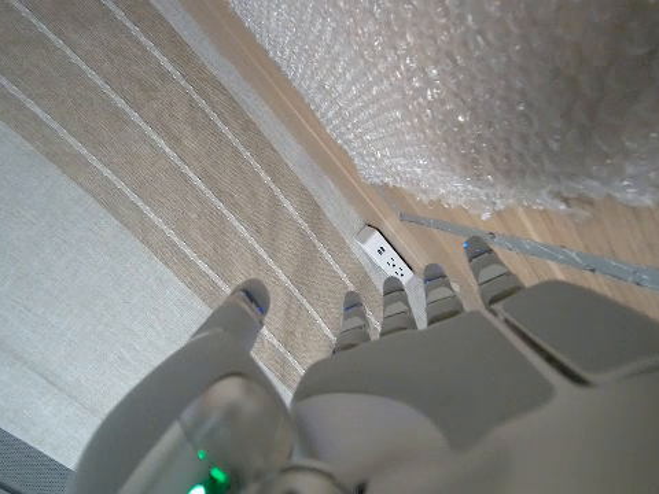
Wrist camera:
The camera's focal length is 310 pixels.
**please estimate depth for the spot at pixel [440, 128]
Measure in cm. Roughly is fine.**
20 cm

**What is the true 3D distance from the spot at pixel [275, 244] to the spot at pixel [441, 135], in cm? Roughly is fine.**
53 cm

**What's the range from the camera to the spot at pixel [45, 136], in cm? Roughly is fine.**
58 cm

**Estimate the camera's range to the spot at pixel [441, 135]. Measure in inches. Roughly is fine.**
8 in

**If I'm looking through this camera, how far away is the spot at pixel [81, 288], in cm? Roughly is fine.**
63 cm

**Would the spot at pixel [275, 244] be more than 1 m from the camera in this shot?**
No

